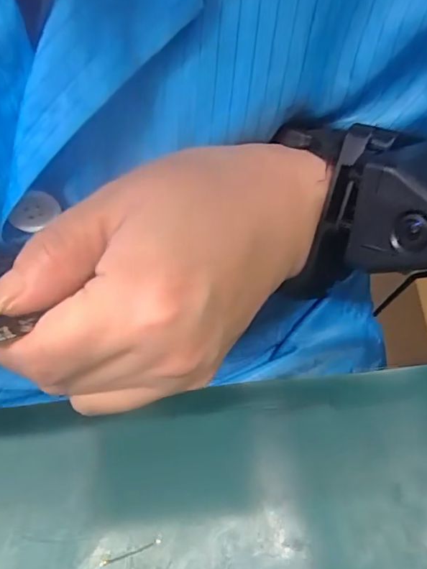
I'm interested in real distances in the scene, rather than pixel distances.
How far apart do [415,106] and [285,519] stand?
0.170m

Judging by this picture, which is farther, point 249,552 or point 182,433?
point 182,433

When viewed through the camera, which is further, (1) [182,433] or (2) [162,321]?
(1) [182,433]

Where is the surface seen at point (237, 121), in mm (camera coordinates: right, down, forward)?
(8, -52, 172)

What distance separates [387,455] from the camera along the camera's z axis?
0.698 ft

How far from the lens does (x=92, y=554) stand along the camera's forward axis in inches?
7.45

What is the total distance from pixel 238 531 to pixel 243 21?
0.188 metres

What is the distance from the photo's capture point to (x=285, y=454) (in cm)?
21.1

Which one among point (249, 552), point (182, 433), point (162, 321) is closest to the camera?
point (162, 321)

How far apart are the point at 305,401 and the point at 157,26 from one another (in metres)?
0.159

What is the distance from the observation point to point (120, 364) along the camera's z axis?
0.454 ft

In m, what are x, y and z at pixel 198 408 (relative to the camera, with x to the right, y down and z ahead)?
(-0.007, 0.060, 0.221)

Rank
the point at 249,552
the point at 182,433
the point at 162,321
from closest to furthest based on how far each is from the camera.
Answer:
1. the point at 162,321
2. the point at 249,552
3. the point at 182,433

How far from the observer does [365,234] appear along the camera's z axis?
0.499 ft

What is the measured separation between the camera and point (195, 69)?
0.538 feet

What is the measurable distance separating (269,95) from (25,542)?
0.201 m

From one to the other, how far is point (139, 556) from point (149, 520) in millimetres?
15

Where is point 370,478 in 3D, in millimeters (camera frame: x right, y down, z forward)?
(71, 88, 207)

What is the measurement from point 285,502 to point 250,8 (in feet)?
0.598

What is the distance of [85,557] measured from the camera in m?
0.189

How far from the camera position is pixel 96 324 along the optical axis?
0.426 feet

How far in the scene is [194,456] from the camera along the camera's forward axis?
0.693 ft
